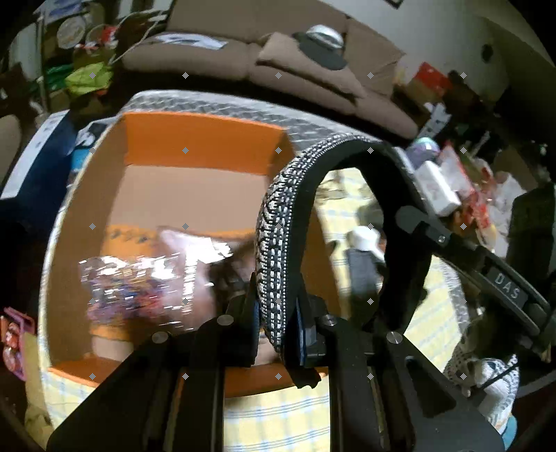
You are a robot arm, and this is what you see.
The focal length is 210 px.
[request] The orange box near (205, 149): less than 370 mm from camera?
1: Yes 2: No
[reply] 1
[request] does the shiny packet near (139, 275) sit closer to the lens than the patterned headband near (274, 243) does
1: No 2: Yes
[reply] 1
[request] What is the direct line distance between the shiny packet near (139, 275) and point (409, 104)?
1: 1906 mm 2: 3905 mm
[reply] 1
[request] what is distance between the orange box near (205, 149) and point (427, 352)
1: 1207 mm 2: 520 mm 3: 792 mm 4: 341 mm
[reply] 2
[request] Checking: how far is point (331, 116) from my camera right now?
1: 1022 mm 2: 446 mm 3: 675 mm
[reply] 1
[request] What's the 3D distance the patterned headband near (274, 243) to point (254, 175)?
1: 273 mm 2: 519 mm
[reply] 1
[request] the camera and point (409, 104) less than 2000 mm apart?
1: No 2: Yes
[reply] 2
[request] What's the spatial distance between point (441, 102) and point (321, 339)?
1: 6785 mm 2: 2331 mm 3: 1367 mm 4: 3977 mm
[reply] 2
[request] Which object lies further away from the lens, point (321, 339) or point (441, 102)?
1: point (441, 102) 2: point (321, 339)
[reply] 1
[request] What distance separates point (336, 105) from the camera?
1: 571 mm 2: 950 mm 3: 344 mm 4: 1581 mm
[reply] 2
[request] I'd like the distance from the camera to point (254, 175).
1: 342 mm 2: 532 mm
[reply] 1
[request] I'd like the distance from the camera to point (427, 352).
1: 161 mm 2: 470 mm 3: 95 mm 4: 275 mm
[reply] 4
